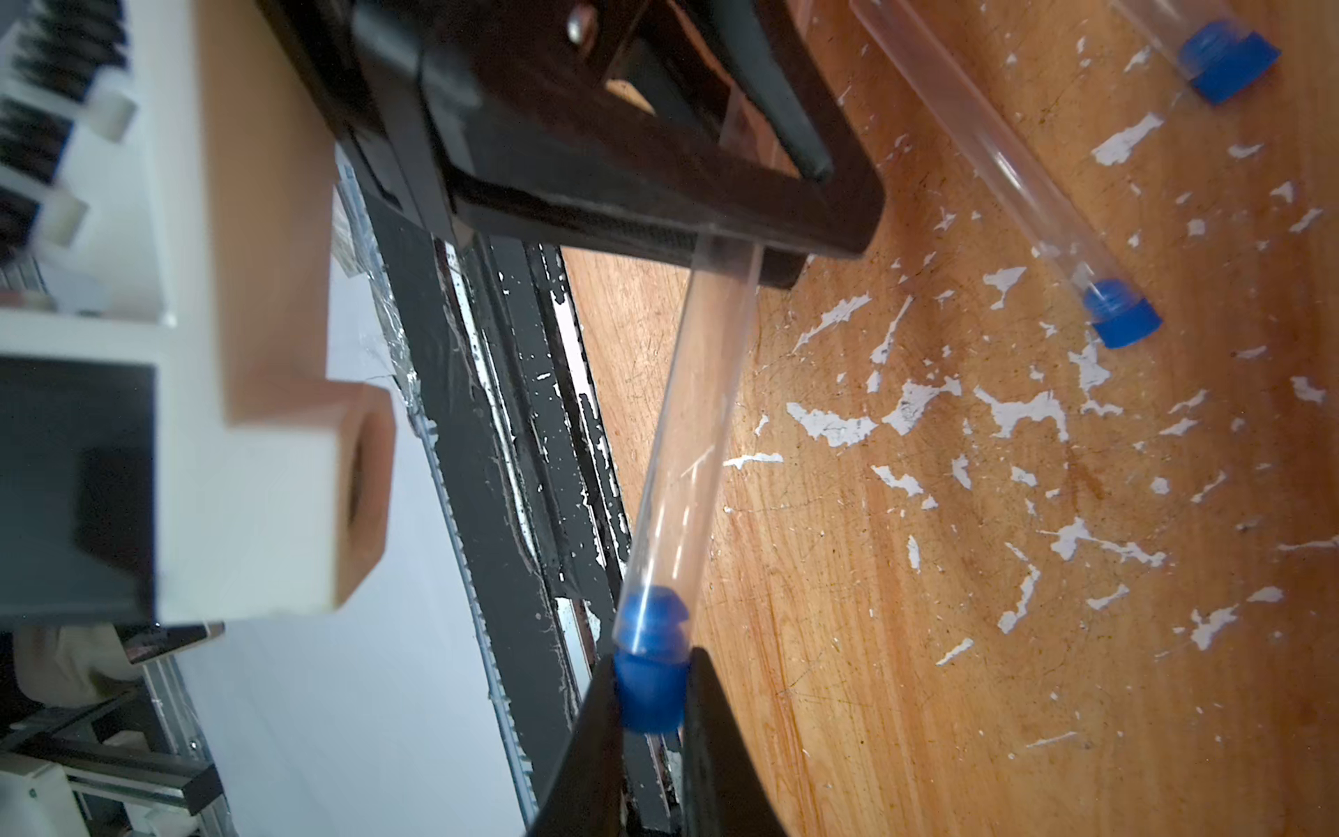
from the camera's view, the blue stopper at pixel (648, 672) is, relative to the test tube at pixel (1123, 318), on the left.
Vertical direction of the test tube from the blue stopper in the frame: up
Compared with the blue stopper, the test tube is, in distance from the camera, farther.
